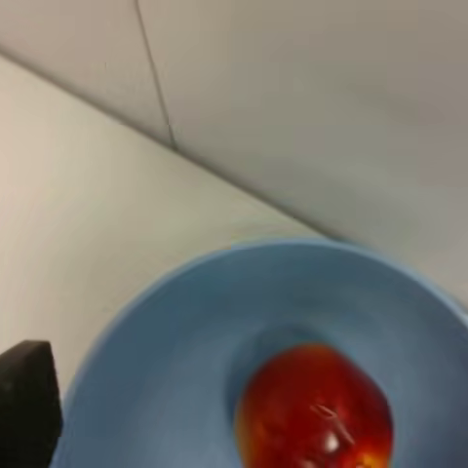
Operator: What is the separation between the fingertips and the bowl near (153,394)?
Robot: Around 8.4 in, I'd say.
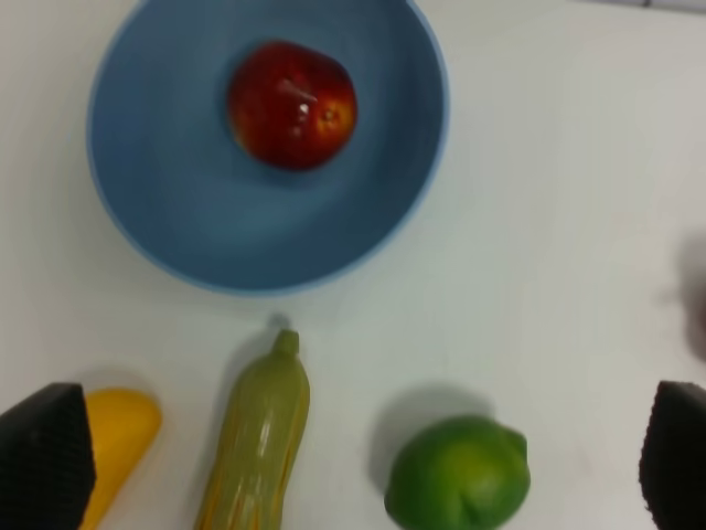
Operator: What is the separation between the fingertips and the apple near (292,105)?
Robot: Around 11.2 in, I'd say.
